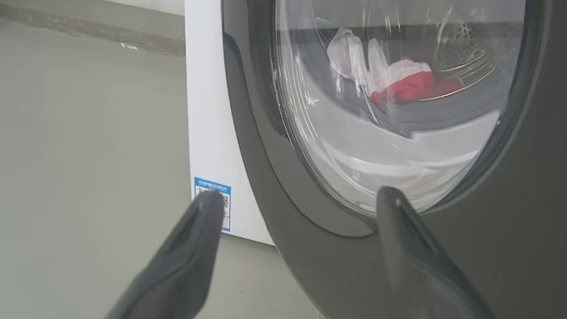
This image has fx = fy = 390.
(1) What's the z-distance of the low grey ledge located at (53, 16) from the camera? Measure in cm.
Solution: about 150.0 centimeters
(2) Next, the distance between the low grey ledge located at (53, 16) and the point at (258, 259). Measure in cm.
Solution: about 136.0 centimeters
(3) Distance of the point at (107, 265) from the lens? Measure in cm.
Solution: about 67.7 centimeters
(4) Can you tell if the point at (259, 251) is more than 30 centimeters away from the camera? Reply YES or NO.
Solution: YES
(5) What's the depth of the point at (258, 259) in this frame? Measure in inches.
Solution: about 28.4 inches
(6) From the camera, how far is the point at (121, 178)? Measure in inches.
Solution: about 34.4 inches
